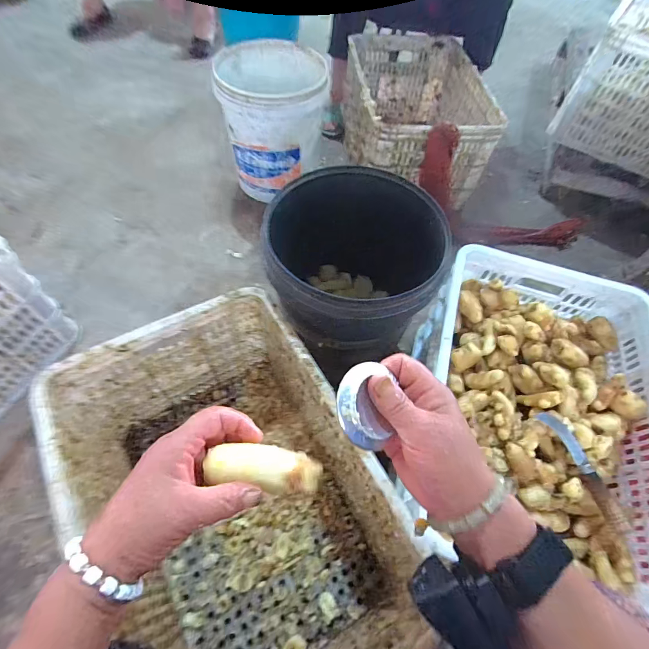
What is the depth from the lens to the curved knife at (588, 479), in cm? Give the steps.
Edges: (544, 412), (627, 531)
Real size across the view ≈ 21.4 cm
Apparent size = √((627 - 544)² + (531 - 412)²) = 145 px
Focal length ≈ 370 px
Distance from the camera = focal length · real size / apparent size = 370 · 21.4 / 145 = 54.6 cm
